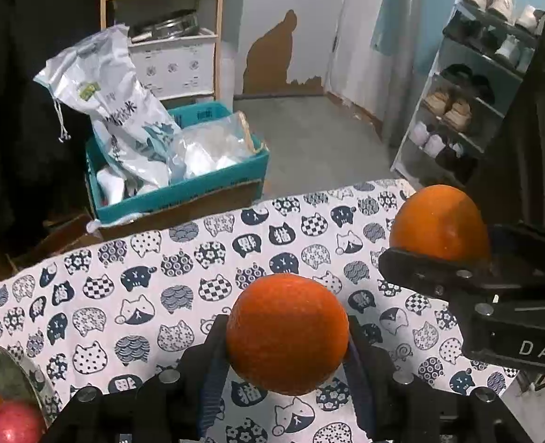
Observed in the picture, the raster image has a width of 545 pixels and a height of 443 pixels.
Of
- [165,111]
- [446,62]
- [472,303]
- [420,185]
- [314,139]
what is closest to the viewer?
[472,303]

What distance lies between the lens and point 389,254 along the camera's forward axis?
133 millimetres

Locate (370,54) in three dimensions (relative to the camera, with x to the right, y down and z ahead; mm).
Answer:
(572, -1022, 1451)

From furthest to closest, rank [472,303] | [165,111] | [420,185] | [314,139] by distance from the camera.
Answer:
[314,139]
[420,185]
[165,111]
[472,303]

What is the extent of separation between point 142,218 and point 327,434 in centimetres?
43.8

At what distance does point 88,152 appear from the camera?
1.694 ft

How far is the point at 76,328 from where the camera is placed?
253mm

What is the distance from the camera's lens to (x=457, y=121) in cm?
89.1

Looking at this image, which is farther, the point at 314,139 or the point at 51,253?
the point at 314,139

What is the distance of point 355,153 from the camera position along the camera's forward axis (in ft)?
4.396

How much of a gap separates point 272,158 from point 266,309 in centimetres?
116.0

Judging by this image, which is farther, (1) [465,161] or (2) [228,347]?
(1) [465,161]

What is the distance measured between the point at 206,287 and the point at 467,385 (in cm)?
36.4

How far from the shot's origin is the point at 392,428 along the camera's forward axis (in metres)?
0.055

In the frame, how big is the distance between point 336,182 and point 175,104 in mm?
717

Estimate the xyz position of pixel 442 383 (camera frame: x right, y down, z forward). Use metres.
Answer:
(0.212, 0.198, 0.271)

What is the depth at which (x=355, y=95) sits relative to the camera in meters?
1.682

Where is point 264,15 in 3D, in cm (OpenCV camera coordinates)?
(-5.5, -113.7, 128.8)

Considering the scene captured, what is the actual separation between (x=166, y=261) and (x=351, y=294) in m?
0.247

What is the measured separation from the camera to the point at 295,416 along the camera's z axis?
0.249 meters

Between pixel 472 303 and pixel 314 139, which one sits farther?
pixel 314 139

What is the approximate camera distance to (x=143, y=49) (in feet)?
1.769

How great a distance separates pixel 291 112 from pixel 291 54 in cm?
39.4
